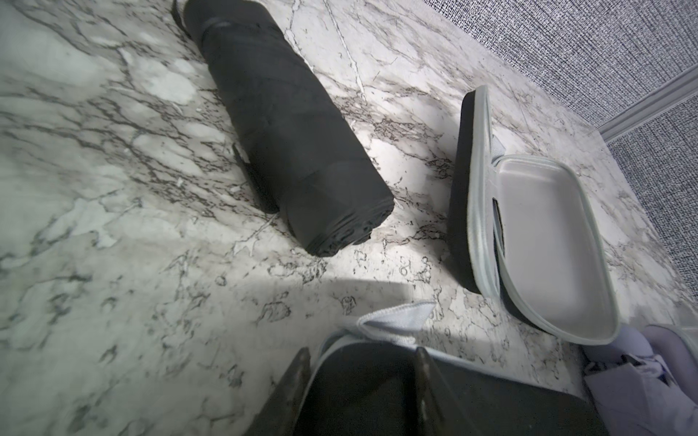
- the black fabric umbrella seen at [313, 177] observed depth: 10.7 centimetres
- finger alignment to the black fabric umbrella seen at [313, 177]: Left by 1.9 centimetres; up by 5.6 centimetres
